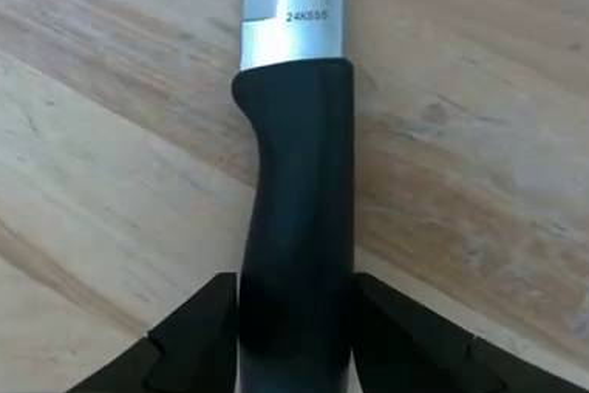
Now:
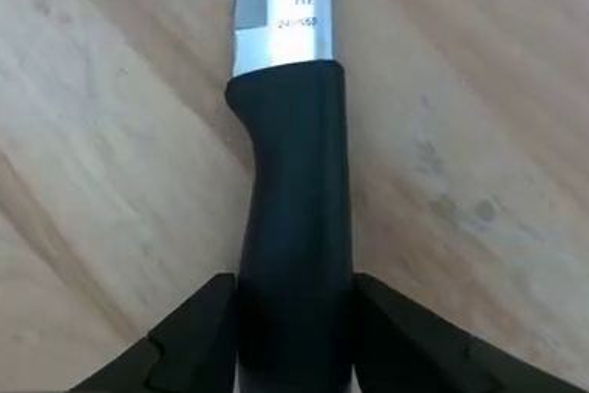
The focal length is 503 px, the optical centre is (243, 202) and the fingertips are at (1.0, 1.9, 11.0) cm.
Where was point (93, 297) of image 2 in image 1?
[107, 312]
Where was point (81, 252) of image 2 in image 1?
[83, 277]
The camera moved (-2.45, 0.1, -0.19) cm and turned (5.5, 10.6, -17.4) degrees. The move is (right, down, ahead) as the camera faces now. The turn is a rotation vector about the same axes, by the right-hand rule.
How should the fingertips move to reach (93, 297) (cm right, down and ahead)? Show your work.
Match in image 1: (107, 312)
Lens distortion: small
With the camera's turn undone = (107, 312) rotated by (-5.5, -10.6, 17.4) degrees = (-41, 308)
Shift in x = -41 - 93 = -134 px
Pixels from centre = -41 - 243 = -284 px
Depth = (focal length * move right - pixels from centre * move ahead) / shift = (503 * (-2.45) - (-284) * (-0.19)) / (-134) = (-1232.35 - 53.96) / (-134) = -1286.31 / (-134) = 9.6 cm
Right of the camera = (x - centre x) * depth / focal length = (93 - 243) * 9.6 / 503 = -2.9 cm
Down from the camera = (y - centre y) * depth / focal length = (297 - 202) * 9.6 / 503 = 1.8 cm
Offset = (right, down, depth) - fingertips = (-2.9, 1.8, 9.6) - (1.0, 1.9, 11.0) = (-3.9, -0.1, -1.4) cm
Between the fingers? maybe
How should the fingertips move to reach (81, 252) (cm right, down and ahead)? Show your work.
Match in image 1: (83, 277)
Lens distortion: small
With the camera's turn undone = (83, 277) rotated by (-5.5, -10.6, 17.4) degrees = (-54, 263)
Shift in x = -54 - 81 = -135 px
Pixels from centre = -54 - 243 = -297 px
Depth = (focal length * move right - pixels from centre * move ahead) / shift = (503 * (-2.45) - (-297) * (-0.19)) / (-135) = (-1232.35 - 56.43) / (-135) = -1288.78 / (-135) = 9.5 cm
Right of the camera = (x - centre x) * depth / focal length = (81 - 243) * 9.5 / 503 = -3.1 cm
Down from the camera = (y - centre y) * depth / focal length = (252 - 202) * 9.5 / 503 = 0.9 cm
Offset = (right, down, depth) - fingertips = (-3.1, 0.9, 9.5) - (1.0, 1.9, 11.0) = (-4.1, -1.0, -1.5) cm
Between the fingers? maybe
